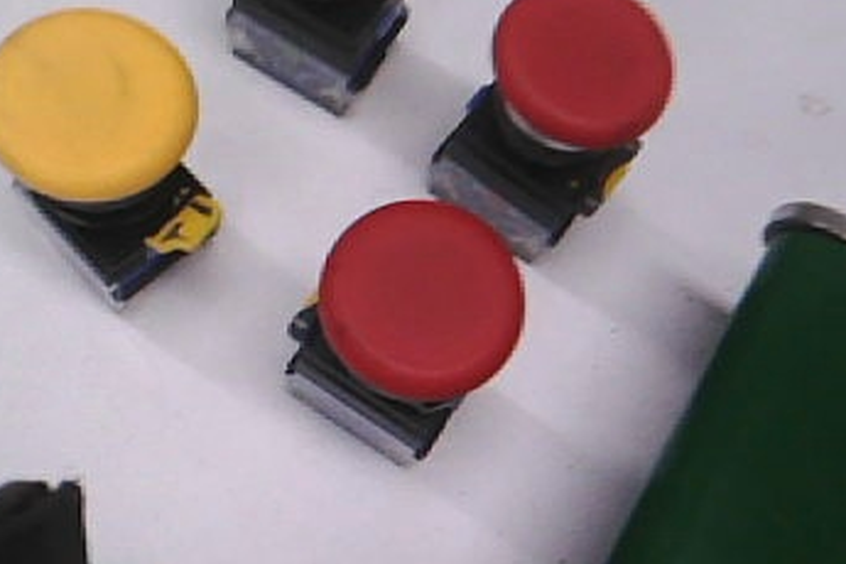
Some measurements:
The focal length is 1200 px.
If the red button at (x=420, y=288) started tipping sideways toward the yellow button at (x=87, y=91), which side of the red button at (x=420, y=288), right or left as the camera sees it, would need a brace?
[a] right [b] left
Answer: [b]
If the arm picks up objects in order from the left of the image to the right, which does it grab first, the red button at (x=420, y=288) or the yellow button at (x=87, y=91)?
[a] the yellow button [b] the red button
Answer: [a]
